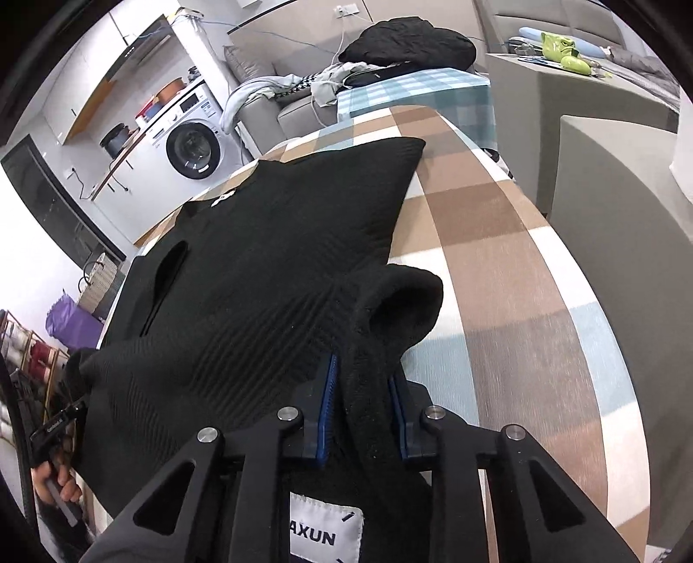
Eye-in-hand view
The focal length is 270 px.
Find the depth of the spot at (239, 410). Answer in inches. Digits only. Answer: 5.7
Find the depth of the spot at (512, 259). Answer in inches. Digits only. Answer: 6.5
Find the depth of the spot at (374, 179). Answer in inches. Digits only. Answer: 9.7
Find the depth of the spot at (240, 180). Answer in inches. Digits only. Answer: 17.4
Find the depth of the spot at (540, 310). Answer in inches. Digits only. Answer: 5.5
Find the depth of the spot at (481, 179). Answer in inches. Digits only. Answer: 8.7
